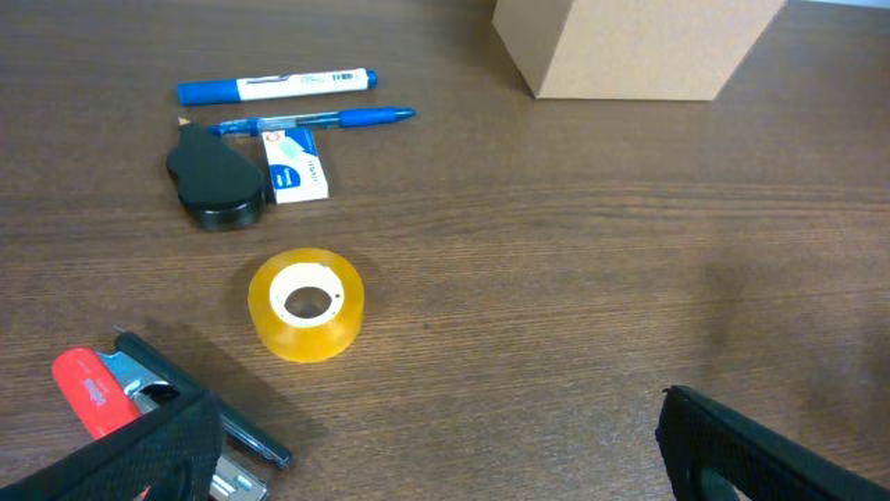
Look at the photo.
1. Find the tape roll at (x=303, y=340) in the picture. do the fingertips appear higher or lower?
lower
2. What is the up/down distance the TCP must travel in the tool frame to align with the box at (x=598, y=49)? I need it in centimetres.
5.9 up
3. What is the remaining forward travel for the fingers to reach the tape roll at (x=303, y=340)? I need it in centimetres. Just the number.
9.7
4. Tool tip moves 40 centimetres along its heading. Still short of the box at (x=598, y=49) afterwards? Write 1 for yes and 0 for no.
0
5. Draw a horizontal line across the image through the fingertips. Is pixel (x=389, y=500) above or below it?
below
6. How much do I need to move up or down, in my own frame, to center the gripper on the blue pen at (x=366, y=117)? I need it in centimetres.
1.6 up
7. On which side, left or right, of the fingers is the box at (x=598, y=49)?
right
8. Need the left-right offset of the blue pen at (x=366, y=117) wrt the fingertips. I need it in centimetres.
5.7 to the left
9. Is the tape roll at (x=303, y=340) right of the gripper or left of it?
left
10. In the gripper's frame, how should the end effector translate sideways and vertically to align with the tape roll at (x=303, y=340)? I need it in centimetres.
6.4 to the left; 5.5 down
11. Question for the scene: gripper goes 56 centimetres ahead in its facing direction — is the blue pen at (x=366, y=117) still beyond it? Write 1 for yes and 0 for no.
0
